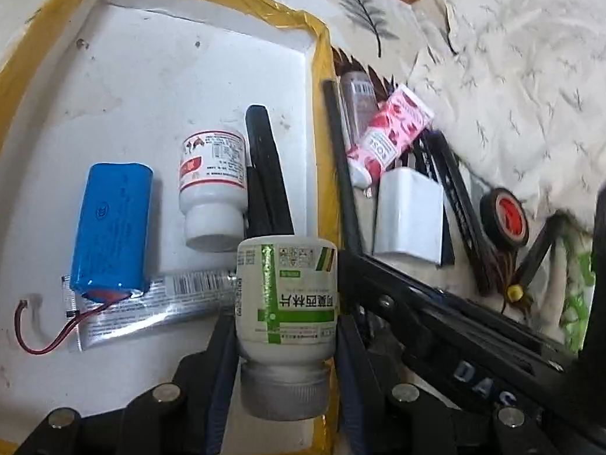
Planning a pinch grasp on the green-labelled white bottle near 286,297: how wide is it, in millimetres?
31
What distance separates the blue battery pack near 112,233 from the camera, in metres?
0.149
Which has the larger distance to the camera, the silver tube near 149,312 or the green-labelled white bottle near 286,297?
silver tube
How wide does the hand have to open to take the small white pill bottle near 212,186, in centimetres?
3.3
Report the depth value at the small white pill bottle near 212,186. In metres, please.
0.167
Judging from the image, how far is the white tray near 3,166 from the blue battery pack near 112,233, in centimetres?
7.8
